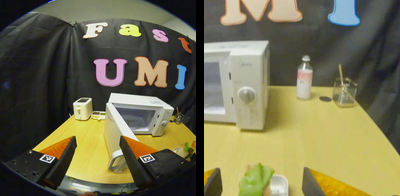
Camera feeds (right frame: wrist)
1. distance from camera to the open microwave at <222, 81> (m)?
0.419 m
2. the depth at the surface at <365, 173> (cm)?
36.7 cm
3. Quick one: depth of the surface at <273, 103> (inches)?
25.4 in
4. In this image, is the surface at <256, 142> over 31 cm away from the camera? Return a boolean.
True
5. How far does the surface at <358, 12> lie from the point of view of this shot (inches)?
26.7 in
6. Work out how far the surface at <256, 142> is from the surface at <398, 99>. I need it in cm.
85.1 cm
